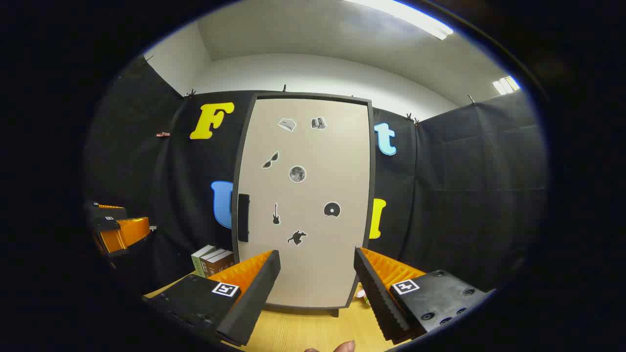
- Tell me whether the spot at pixel 391,123 is closer to the camera than the spot at pixel 282,202.
- No
- What's the depth of the tall beige cabinet door at 303,200 in this frame? Reply in plain English.
- Close to 39.1 centimetres.
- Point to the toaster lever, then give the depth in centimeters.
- No toaster lever in view, so I can't say.
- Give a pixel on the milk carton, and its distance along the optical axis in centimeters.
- I can't answer that: there isn't a milk carton in the photo.
